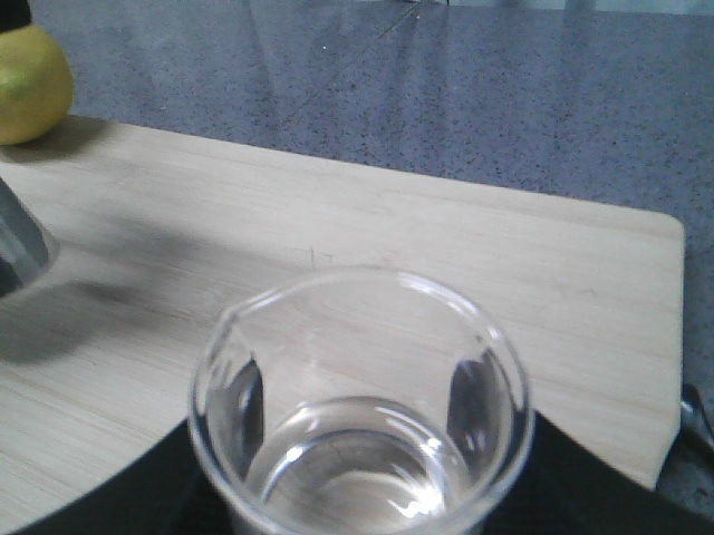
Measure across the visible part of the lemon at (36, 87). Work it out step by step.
Actual size ≈ 5.5 cm
Edges: (36, 26), (36, 136)
Apparent size = 136 - 26 = 110 px
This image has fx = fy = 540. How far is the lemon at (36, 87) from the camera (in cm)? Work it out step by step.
Depth = focal length × actual size / apparent size = 540 × 5.5 / 110 = 27.0 cm
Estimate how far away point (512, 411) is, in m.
0.091
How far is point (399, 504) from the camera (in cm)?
12.2
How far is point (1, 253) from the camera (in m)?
0.161
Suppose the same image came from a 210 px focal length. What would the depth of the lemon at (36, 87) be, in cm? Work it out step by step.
Depth = focal length × actual size / apparent size = 210 × 5.5 / 110 = 10.5 cm
